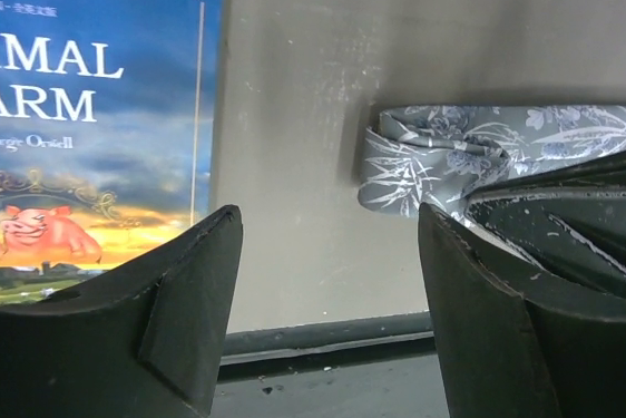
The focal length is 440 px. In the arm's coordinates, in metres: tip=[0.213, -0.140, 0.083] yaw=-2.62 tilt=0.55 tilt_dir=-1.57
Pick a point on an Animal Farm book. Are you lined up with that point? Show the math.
Animal Farm book: pixel (93, 11)
Going straight down, the gripper lands at: (287, 141)
Error right in the picture ≈ -0.072 m
Error up in the picture ≈ 0.065 m
Picture right, in the arm's axes = (cos(yaw), sin(yaw)) = (cos(-2.62), sin(-2.62)) = (-0.867, -0.498)
Picture up, in the arm's axes = (-sin(yaw), cos(yaw)) = (0.498, -0.867)
Move = error right × picture right + error up × picture up = -0.072 × (-0.867, -0.498) + 0.065 × (0.498, -0.867) = (0.095, -0.020) m
Target = tip + move = (0.213, -0.140) + (0.095, -0.020) = (0.308, -0.160) m
Length of the move = √(0.095² + (-0.020)²) = 0.097 m
Lined up (within 0.02 m)? 0.097 ≥ 0.02, so no
